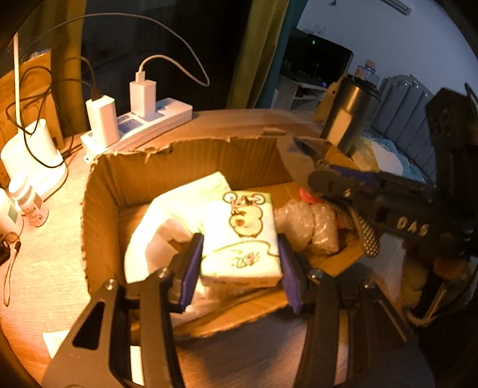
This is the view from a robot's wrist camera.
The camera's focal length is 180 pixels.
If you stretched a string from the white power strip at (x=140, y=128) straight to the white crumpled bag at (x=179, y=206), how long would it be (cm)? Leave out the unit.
15.8
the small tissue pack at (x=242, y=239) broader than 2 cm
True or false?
True
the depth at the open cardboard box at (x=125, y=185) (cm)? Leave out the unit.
14.1
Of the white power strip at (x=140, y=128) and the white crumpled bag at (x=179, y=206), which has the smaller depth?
white crumpled bag
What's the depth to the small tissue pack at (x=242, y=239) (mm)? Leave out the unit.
105
